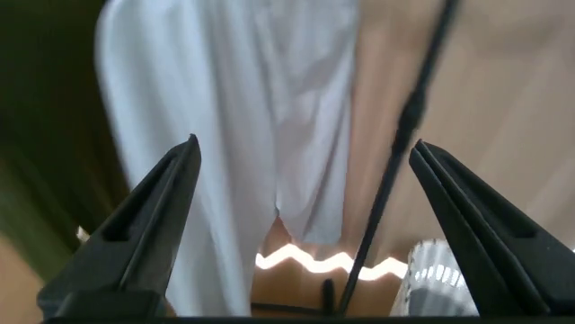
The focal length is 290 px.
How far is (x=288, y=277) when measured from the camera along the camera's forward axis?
1034 mm

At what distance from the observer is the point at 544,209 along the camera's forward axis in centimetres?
83.1

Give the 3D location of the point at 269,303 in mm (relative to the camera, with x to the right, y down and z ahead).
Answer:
(-61, 494, 1016)

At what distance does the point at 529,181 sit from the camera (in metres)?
0.788

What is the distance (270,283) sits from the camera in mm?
1028

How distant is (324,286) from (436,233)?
1.392 feet

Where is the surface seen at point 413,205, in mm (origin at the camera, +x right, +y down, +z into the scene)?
(361, 124, 828)

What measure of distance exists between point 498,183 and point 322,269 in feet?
2.012

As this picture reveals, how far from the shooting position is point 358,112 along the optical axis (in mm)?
777

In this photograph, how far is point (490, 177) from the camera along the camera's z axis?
2.621ft

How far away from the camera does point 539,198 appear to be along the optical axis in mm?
814

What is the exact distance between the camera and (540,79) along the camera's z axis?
638 millimetres

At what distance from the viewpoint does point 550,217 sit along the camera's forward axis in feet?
2.770

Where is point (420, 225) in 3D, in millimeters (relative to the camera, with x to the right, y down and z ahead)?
(394, 186, 853)

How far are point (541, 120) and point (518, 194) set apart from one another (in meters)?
0.239
